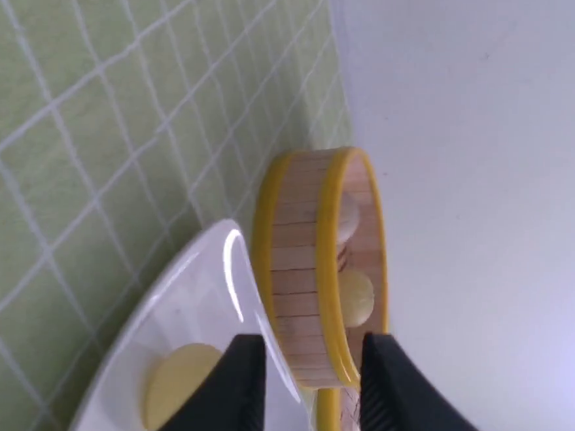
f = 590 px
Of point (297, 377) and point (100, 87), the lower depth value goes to point (100, 87).
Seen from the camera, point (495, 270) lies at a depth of 87.6 centimeters.
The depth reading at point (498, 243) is 84.7 centimeters.
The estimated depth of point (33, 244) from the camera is 24.2 centimeters.
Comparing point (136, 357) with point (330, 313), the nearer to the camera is point (136, 357).
